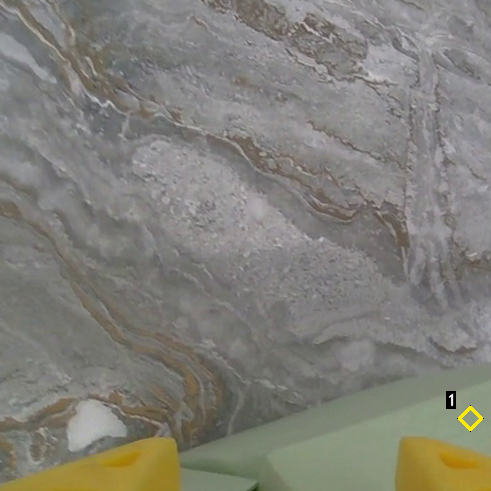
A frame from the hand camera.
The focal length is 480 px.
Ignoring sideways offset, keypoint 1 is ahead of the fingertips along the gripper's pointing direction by 1.6 in.
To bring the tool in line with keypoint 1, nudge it right.
